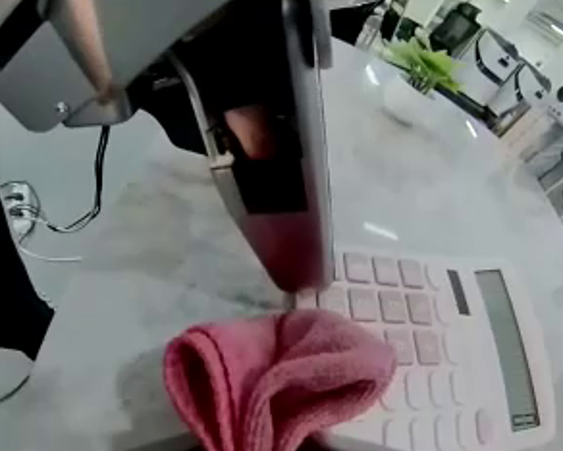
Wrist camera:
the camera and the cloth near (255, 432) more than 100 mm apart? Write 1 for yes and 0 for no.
0
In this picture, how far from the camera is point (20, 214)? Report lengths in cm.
82.3 cm
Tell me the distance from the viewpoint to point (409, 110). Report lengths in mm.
328 mm
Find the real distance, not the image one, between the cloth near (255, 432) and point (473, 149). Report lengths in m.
0.507 m
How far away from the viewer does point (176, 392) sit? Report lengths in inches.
2.9 in
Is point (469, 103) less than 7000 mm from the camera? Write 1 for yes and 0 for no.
1
